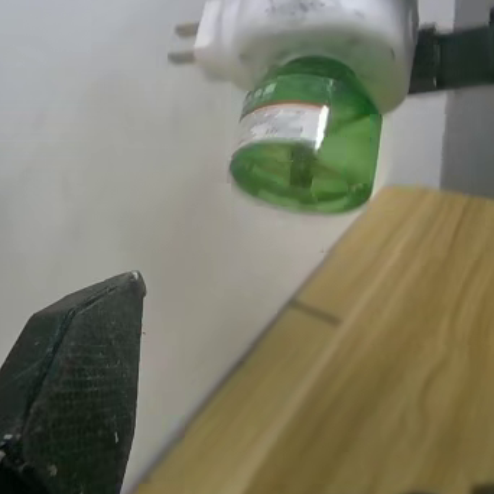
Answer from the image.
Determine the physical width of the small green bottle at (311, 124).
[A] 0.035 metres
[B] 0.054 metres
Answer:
[A] 0.035 metres
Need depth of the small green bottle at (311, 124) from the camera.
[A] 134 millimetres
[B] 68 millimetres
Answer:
[A] 134 millimetres
